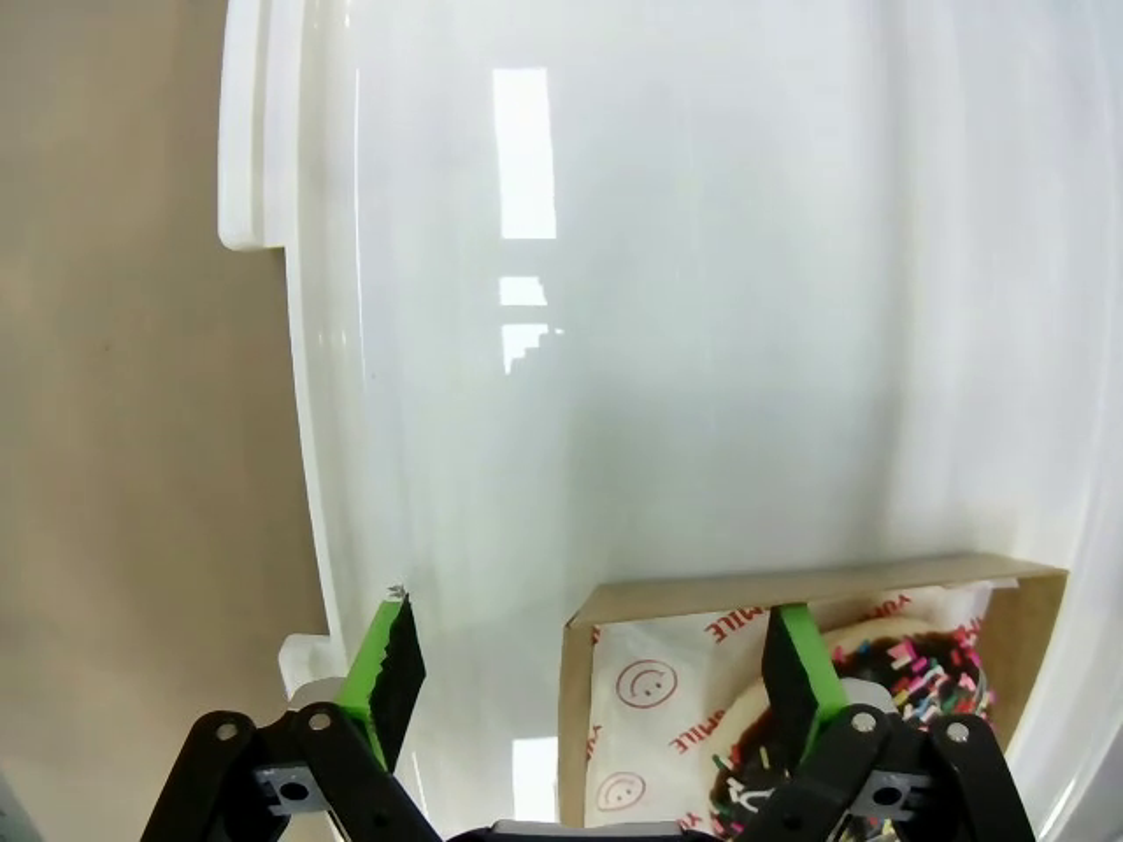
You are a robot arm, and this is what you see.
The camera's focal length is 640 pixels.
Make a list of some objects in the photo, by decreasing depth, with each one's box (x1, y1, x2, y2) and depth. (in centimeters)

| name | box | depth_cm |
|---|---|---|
| white printed paper | [584, 584, 990, 831] | 17.3 |
| brown cardboard box | [558, 554, 1067, 826] | 14.8 |
| white plastic bin | [219, 0, 1123, 838] | 14.6 |
| chocolate sprinkle donut | [711, 632, 993, 842] | 14.0 |

